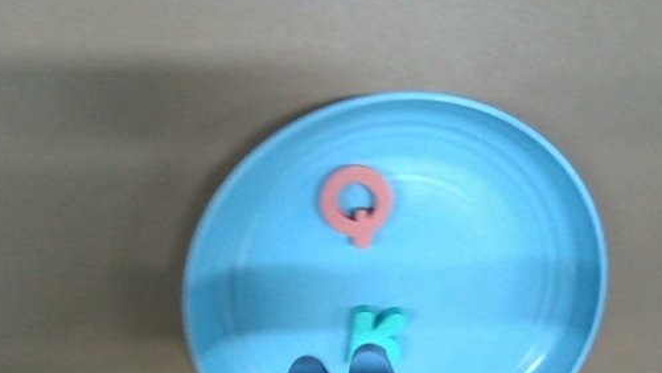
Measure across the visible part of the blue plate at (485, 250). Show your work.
True span: about 19.1 cm
Edge pixels: (190, 248), (605, 280)
Span in pixels = sqrt((605 - 190)^2 + (280 - 248)^2) = 416 px
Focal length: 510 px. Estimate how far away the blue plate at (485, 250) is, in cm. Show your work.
Depth = focal length * true span / span in pixels = 510 * 19.1 / 416 = 23.4 cm
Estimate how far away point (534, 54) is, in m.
0.233
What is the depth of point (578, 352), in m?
0.258
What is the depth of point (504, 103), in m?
0.238
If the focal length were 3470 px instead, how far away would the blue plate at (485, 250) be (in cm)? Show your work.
Depth = focal length * true span / span in pixels = 3470 * 19.1 / 416 = 159.3 cm
